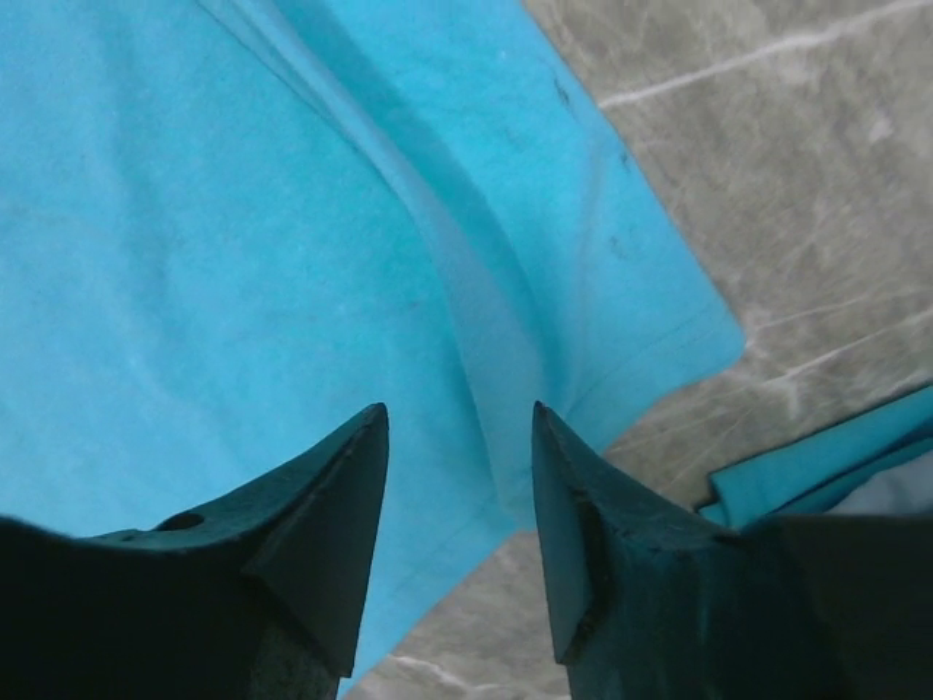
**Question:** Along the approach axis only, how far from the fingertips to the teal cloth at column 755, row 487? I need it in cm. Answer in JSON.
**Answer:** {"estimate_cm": 2.0}

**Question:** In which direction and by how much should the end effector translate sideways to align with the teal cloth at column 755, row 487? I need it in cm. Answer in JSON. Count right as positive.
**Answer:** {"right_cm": 11.4}

